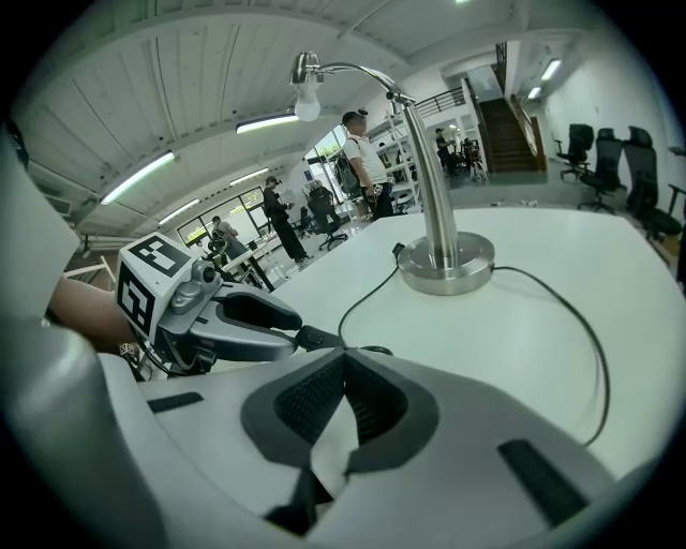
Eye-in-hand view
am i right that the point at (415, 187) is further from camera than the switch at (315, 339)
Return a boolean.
True
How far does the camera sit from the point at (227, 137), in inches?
~79.2 inches.
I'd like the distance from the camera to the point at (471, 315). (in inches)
~5.9 inches.
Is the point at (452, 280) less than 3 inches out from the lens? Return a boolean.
False
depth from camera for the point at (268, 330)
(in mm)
~143 millimeters.
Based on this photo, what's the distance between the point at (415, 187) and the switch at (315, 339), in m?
~3.241 meters.
